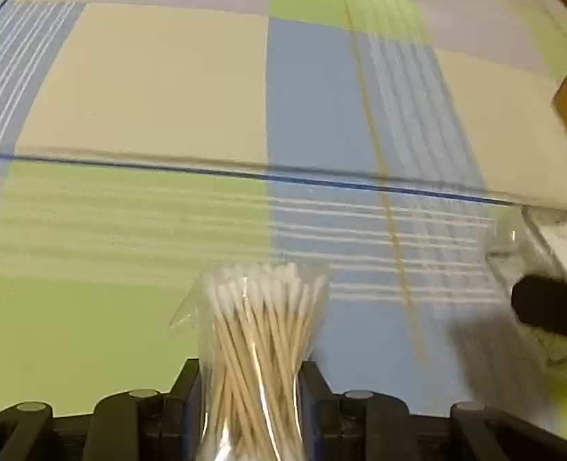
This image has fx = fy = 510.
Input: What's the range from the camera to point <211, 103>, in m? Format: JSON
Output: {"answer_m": 0.294}
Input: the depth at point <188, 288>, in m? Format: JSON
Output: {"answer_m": 0.220}
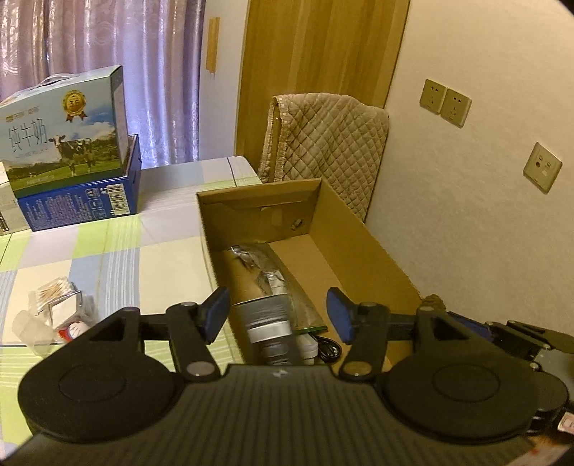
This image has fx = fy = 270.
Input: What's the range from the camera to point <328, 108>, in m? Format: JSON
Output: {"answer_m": 0.689}
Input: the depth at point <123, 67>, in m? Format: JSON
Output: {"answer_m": 1.021}
